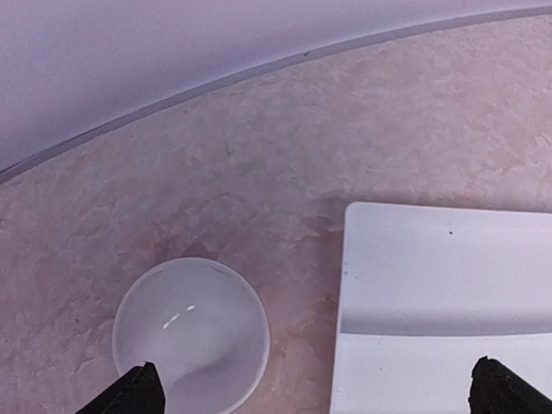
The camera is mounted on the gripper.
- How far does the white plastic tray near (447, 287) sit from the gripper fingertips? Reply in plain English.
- Measured at the fingertips, my distance to the white plastic tray near (447, 287) is 229 millimetres.
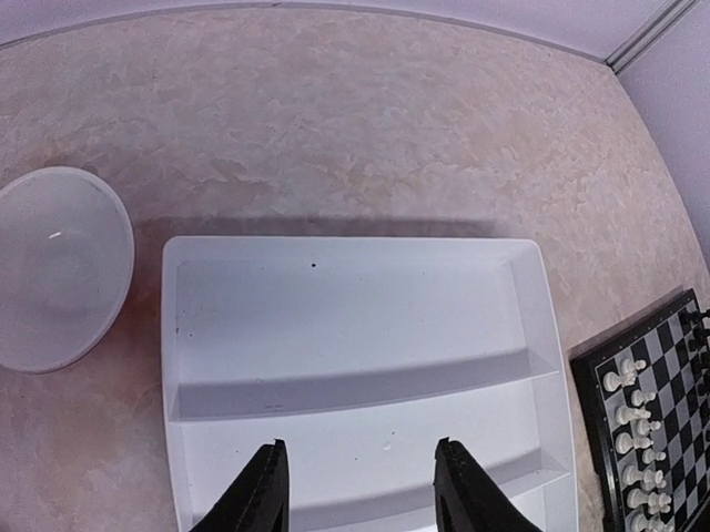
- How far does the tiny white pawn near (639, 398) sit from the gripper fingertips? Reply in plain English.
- Measured at the fingertips, my distance to the tiny white pawn near (639, 398) is 340 millimetres.
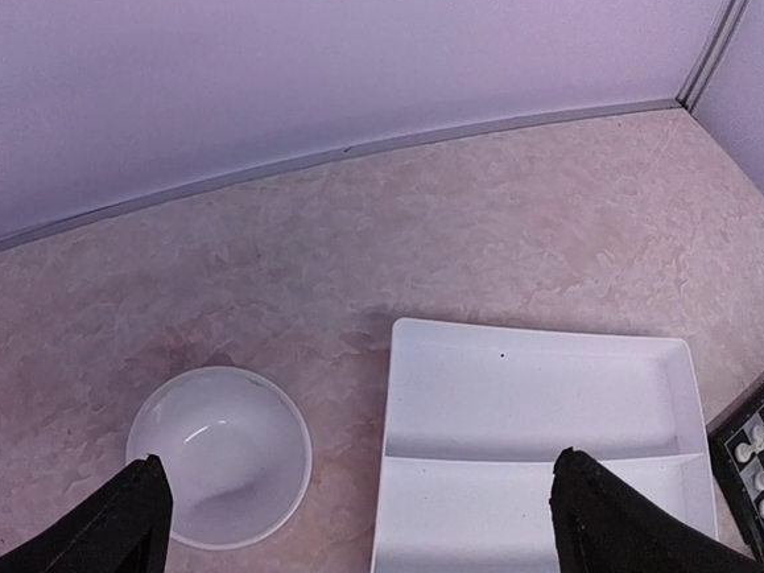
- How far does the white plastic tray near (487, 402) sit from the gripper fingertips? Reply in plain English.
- Measured at the fingertips, my distance to the white plastic tray near (487, 402) is 270 millimetres.
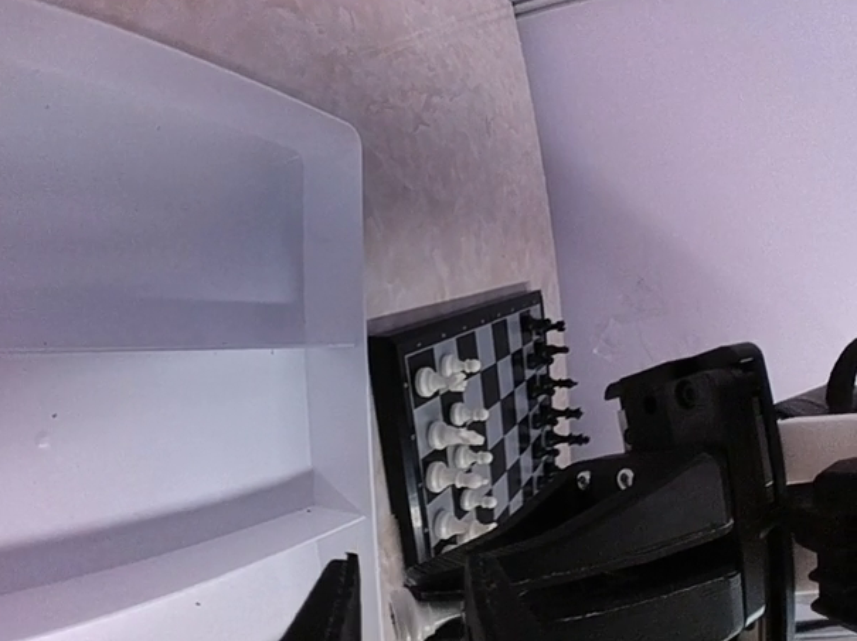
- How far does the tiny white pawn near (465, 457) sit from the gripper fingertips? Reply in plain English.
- Measured at the fingertips, my distance to the tiny white pawn near (465, 457) is 240 millimetres.
